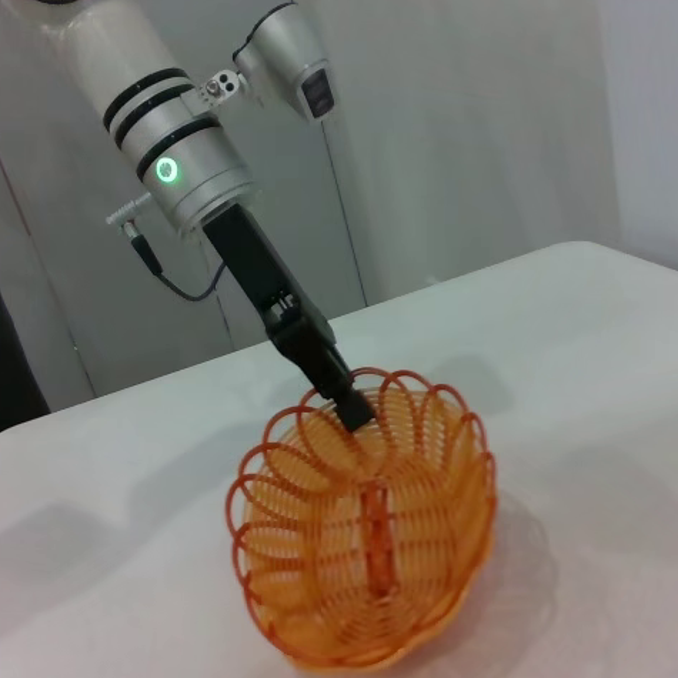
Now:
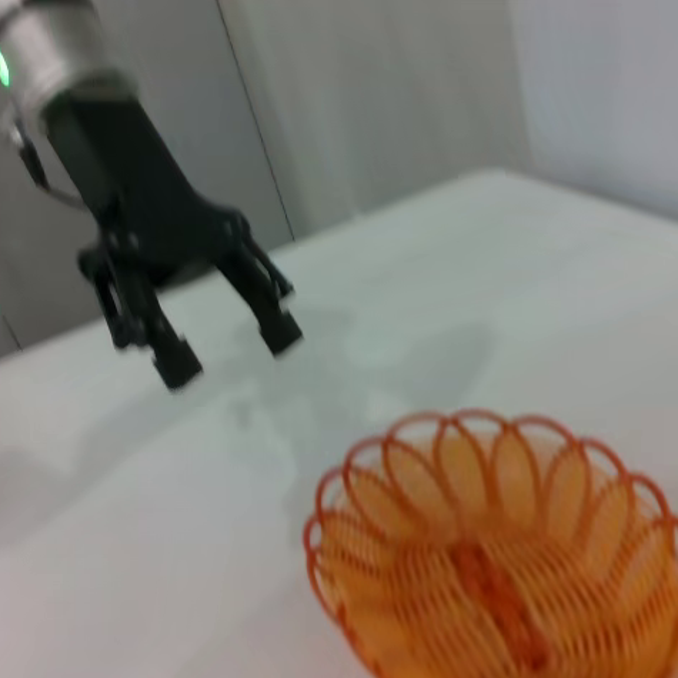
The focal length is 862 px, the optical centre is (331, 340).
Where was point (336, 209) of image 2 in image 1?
[412, 277]
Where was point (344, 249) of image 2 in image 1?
[429, 315]
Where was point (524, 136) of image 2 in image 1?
[615, 216]
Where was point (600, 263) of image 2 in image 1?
out of view
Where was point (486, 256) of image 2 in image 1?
[574, 331]
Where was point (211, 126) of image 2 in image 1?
[295, 191]
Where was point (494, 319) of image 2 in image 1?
[583, 395]
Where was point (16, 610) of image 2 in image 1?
[95, 648]
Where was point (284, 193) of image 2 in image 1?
[360, 259]
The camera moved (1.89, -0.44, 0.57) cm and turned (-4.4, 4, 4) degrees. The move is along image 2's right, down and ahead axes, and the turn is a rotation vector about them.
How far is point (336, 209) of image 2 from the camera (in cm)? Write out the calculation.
Match in image 1: (412, 277)
Lens distortion: small
With the camera's turn undone = (412, 277) rotated by (4.4, -4, -4) degrees = (345, 207)
Disparity in x = 345 - 336 = 9 px, too small to triangulate
Depth by eye ≈ 183.7 cm
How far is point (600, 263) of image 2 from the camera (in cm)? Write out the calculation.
Match in image 1: out of view, so can't triangulate
Depth by eye ≈ 66.7 cm
